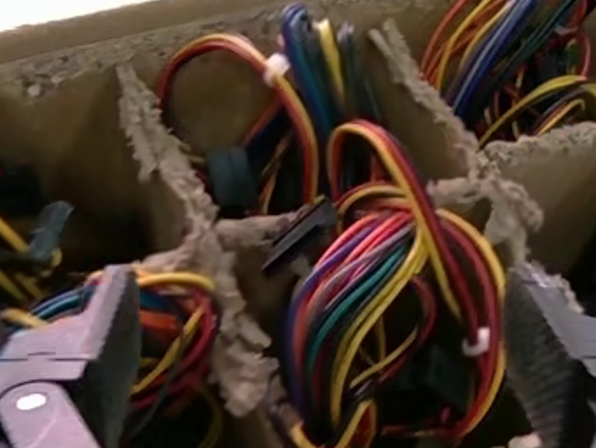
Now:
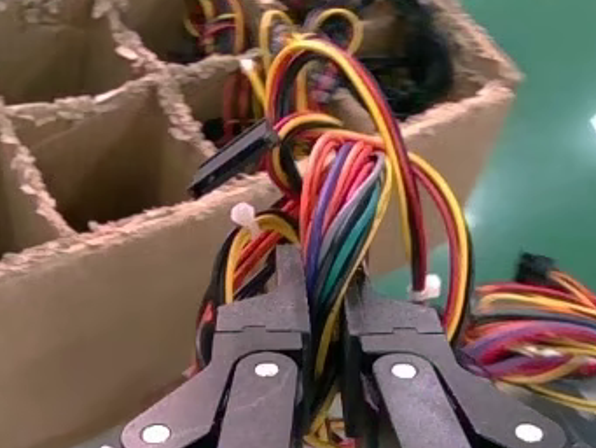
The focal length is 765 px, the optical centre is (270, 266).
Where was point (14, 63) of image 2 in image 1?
hidden
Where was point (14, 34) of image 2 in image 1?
hidden
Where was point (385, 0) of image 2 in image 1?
out of view
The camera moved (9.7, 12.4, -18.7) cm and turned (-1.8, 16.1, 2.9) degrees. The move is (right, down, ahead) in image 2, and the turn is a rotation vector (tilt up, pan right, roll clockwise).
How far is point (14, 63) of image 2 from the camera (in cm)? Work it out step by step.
In image 1: hidden, so can't triangulate
Estimated depth: about 43.7 cm
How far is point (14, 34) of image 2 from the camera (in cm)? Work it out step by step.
In image 1: hidden, so can't triangulate
Estimated depth: about 42.3 cm
